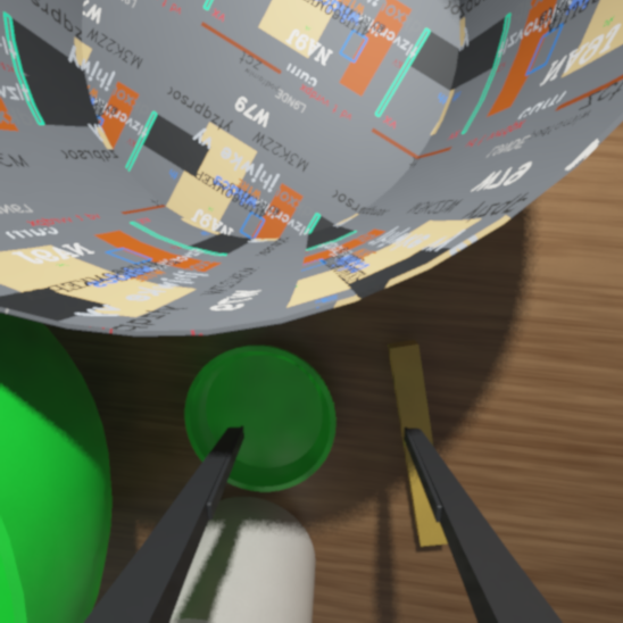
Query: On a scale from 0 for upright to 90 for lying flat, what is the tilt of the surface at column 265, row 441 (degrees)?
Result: 90
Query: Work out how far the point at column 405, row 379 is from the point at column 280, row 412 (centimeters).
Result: 6.8
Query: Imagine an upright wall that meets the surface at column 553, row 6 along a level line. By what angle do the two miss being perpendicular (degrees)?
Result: 76
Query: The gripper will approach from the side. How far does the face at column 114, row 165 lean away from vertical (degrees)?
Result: 18
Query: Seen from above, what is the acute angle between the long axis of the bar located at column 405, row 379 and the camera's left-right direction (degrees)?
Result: 80
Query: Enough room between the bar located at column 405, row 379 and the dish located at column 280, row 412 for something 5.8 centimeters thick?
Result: No.
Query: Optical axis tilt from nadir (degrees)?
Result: 10
